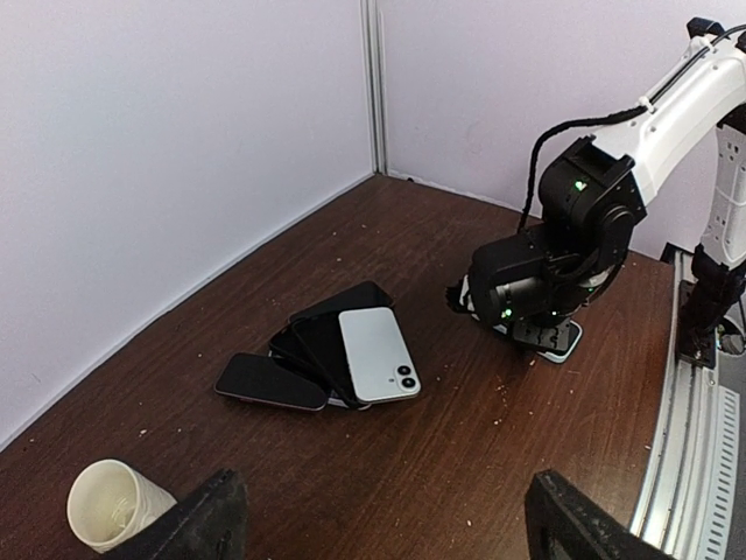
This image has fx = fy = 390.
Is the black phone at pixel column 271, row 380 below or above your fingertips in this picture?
In the picture, the black phone at pixel column 271, row 380 is above the fingertips.

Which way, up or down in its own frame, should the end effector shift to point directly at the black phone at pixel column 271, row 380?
Move the gripper down.

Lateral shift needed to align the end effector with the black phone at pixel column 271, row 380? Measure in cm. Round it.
It's 14 cm to the left.

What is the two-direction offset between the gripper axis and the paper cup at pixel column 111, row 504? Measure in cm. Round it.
Move the gripper 28 cm to the left and 24 cm down.

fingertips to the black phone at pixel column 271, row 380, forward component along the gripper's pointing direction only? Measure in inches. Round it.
About 12 in.

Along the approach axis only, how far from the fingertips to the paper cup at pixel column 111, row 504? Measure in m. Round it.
About 0.12 m.

